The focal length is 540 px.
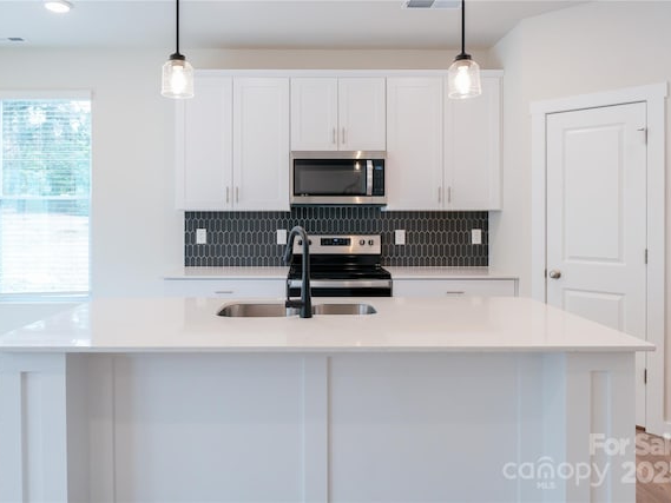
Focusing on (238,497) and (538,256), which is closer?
(238,497)

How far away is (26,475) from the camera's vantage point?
1.68m

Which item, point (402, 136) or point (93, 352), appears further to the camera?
point (402, 136)

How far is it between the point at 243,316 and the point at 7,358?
3.38 feet

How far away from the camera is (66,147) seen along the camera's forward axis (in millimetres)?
4208

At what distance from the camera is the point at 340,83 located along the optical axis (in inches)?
152

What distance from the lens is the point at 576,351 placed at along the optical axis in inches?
63.3

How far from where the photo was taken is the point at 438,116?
154 inches

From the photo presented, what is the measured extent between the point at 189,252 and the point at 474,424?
2.96 meters

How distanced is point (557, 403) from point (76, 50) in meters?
4.18

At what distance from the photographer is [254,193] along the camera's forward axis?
3906 mm

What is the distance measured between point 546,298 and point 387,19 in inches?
84.2

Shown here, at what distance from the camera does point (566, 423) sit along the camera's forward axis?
1.67 metres

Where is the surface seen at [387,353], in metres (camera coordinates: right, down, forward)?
(0.18, 0.35, 1.83)

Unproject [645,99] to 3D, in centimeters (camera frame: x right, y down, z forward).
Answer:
(178, -87, 308)

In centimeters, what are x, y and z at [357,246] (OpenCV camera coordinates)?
(18, -4, 422)

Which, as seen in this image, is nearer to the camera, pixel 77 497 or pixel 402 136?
pixel 77 497

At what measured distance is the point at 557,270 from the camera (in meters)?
3.46

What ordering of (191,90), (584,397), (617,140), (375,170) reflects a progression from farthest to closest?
(375,170) → (617,140) → (191,90) → (584,397)

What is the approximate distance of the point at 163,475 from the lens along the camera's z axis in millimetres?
1835

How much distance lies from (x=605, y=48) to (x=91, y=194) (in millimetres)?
3757

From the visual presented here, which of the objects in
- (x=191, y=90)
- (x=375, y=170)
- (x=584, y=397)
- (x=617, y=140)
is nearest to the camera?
(x=584, y=397)

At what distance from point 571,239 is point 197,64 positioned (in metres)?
3.04
